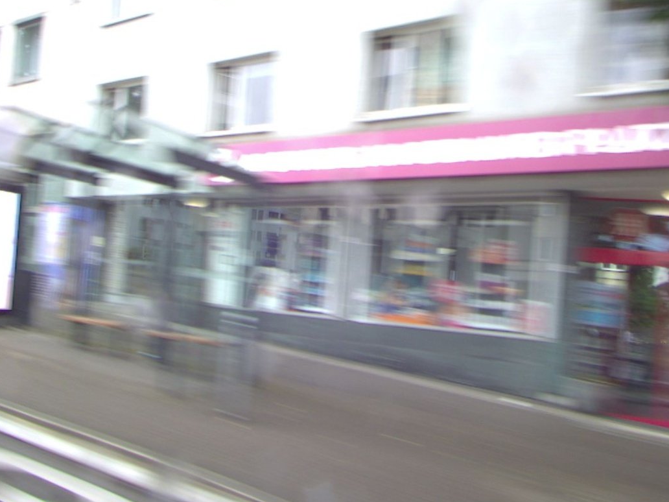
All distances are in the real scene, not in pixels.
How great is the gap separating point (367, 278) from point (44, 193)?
8418 millimetres

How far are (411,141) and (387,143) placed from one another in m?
0.38

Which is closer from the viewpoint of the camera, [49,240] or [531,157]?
[531,157]

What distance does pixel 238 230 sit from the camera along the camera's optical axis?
1234cm

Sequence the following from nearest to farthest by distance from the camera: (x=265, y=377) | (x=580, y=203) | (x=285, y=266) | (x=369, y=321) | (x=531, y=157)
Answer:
(x=265, y=377) < (x=531, y=157) < (x=580, y=203) < (x=369, y=321) < (x=285, y=266)

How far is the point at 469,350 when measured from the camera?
9750 millimetres

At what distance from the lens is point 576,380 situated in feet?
28.2

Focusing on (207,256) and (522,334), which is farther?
(207,256)

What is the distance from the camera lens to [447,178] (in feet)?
30.9

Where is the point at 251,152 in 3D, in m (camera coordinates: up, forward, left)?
(1.66, 11.22, 1.45)

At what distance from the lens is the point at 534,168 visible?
8609 mm

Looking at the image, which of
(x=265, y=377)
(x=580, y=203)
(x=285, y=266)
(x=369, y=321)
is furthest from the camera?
(x=285, y=266)

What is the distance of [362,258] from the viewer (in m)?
10.9

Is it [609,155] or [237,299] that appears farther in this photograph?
[237,299]

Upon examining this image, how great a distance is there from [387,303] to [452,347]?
1.35m

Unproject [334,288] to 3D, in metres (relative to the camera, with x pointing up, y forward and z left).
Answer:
(-0.64, 11.33, 0.01)

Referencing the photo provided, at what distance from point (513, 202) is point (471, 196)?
0.64 metres

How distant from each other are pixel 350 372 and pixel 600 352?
146 inches

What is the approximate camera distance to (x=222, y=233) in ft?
41.5

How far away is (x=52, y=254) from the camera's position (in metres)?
9.26

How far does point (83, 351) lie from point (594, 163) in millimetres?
6855

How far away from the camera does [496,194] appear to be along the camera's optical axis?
9791mm

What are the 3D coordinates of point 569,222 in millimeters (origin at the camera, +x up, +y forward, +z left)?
(378, 9169, -3274)
